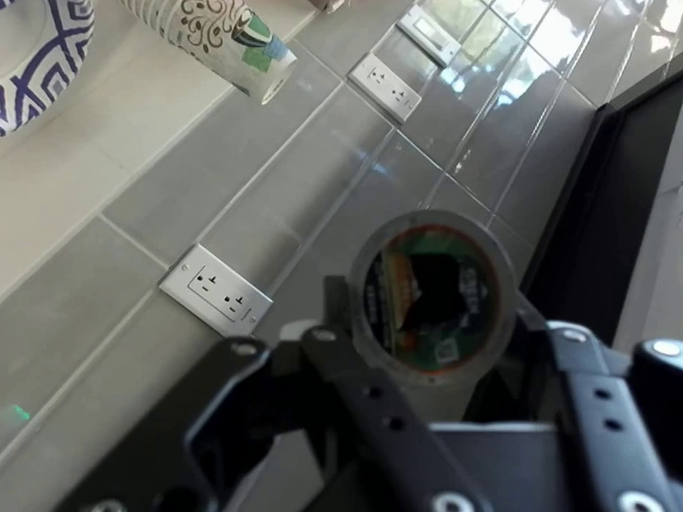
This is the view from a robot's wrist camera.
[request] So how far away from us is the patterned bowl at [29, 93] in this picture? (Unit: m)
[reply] From the viewpoint of this photo, the patterned bowl at [29, 93] is 0.439 meters away.
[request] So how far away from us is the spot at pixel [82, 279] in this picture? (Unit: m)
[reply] From the viewpoint of this photo, the spot at pixel [82, 279] is 0.506 meters away.
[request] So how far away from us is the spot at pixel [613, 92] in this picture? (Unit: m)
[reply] From the viewpoint of this photo, the spot at pixel [613, 92] is 0.988 meters away.
